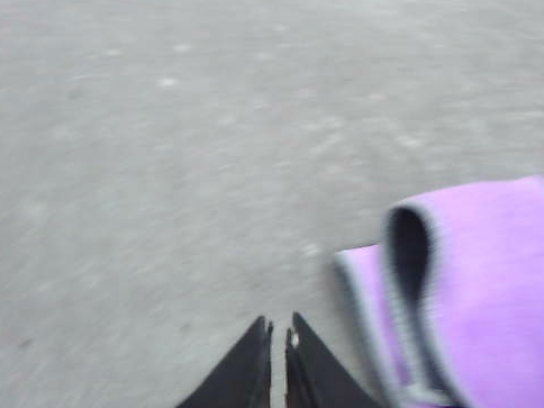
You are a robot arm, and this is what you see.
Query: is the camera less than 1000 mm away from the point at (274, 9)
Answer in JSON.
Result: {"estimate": true}
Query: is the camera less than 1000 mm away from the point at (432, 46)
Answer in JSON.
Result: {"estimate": true}
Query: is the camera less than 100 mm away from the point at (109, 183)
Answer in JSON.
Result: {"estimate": false}
